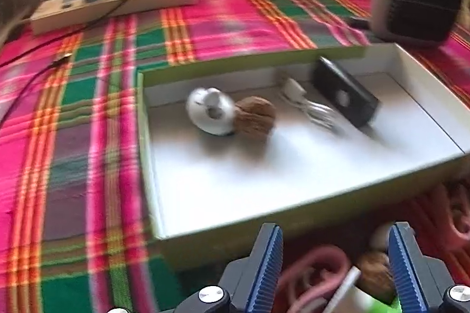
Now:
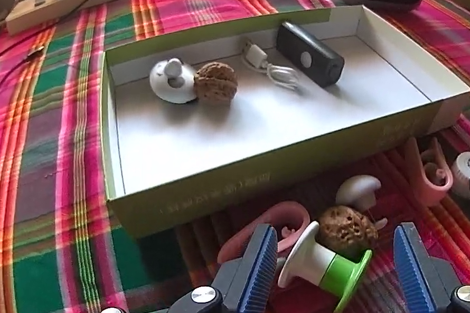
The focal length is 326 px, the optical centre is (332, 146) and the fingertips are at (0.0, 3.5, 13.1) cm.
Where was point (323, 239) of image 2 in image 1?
[362, 283]
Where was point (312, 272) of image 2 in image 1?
out of view
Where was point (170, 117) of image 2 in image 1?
[207, 147]
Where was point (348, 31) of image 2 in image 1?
[380, 68]
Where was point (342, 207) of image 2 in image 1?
[378, 253]
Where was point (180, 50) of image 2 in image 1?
[217, 78]
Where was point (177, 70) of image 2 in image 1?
[216, 101]
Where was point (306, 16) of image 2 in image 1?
[342, 52]
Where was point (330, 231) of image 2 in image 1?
[367, 276]
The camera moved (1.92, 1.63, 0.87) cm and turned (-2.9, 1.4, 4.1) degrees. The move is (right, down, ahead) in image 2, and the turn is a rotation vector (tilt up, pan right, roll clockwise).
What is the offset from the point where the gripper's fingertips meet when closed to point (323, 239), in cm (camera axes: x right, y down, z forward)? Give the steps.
In image 1: (362, 283)
Lens distortion: too large to triangulate
Depth by eye ≈ 14.5 cm
Right of the camera ≈ -0.4 cm
Down from the camera ≈ 4.3 cm
From the fingertips = (right, down, depth) - fingertips = (-0.4, 4.3, 14.5) - (0.0, 3.5, 13.1) = (-0.4, 0.8, 1.4) cm
Between the fingers? maybe
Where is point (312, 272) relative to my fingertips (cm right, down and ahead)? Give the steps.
In image 1: out of view, so can't triangulate
Depth by eye ≈ 12.9 cm
Right of the camera ≈ -0.8 cm
Down from the camera ≈ 5.3 cm
From the fingertips = (right, down, depth) - fingertips = (-0.8, 5.3, 12.9) - (0.0, 3.5, 13.1) = (-0.8, 1.8, -0.2) cm
Between the fingers? maybe
